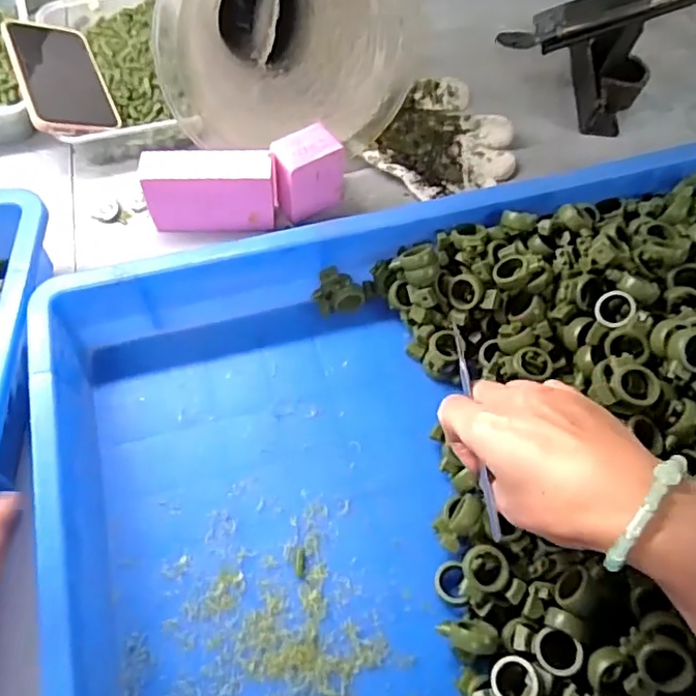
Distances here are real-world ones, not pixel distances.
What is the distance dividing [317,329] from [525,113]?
0.371 metres

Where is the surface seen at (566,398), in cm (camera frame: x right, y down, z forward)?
(11.7, 2.7, 33.4)

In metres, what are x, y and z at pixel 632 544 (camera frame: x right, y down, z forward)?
(0.120, 0.083, 0.266)

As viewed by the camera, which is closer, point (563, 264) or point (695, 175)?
point (563, 264)

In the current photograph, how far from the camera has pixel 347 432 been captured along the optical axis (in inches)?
17.41

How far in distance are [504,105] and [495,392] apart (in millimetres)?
428

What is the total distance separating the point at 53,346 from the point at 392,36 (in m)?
0.377

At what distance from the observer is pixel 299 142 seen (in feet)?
1.618

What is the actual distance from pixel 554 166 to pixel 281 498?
0.407m

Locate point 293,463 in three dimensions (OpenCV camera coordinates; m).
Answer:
(-0.040, 0.083, 0.430)

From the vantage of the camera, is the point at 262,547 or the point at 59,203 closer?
the point at 262,547

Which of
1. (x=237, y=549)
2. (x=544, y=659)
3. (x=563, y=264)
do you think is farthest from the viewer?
(x=563, y=264)

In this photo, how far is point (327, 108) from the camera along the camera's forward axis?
56.2 centimetres

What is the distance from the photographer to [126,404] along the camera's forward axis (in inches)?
17.15

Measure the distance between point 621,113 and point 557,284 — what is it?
0.309 metres

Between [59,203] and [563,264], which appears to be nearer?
[563,264]

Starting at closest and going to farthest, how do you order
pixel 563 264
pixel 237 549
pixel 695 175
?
pixel 237 549 → pixel 563 264 → pixel 695 175

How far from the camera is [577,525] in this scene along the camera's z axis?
28.3 cm

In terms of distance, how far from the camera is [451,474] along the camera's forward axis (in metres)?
0.423

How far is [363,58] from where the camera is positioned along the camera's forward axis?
0.537 meters

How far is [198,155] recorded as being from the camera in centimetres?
48.5

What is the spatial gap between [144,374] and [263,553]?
163 mm

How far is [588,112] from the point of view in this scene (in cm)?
60.2
